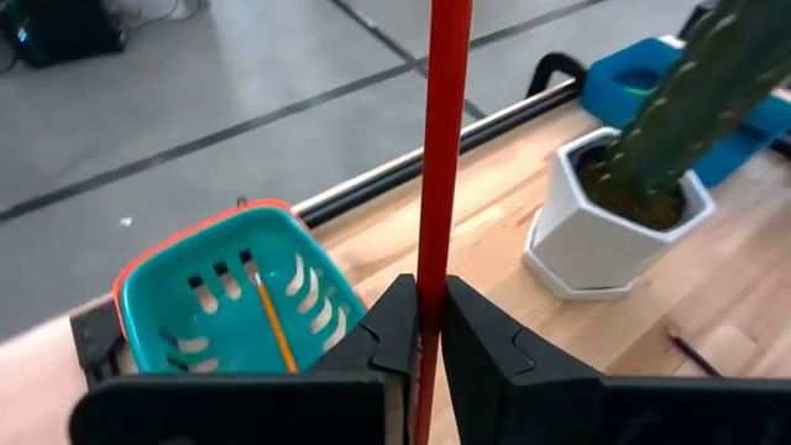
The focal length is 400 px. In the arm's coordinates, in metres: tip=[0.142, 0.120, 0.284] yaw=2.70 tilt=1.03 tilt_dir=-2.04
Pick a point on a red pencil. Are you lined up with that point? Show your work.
Red pencil: at (441, 148)
Going straight down, the gripper lands at: (435, 296)
Gap right in the picture: about -0.003 m
Gap up in the picture: about 0.009 m
Picture right, in the arm's axes = (cos(yaw), sin(yaw)) = (cos(2.70), sin(2.70)) = (-0.904, 0.427)
Picture up, in the arm's axes = (-sin(yaw), cos(yaw)) = (-0.427, -0.904)
Move = gap right * picture right + gap up * picture up = -0.003 * (-0.904, 0.427) + 0.009 * (-0.427, -0.904) = (-0.001, -0.009) m
Goal = tip + move = (0.142, 0.120) + (-0.001, -0.009) = (0.141, 0.111) m
Distance to move = sqrt((-0.001)^2 + (-0.009)^2) = 0.009 m
Lined up (within 0.02 m)? 0.009 < 0.02, so yes
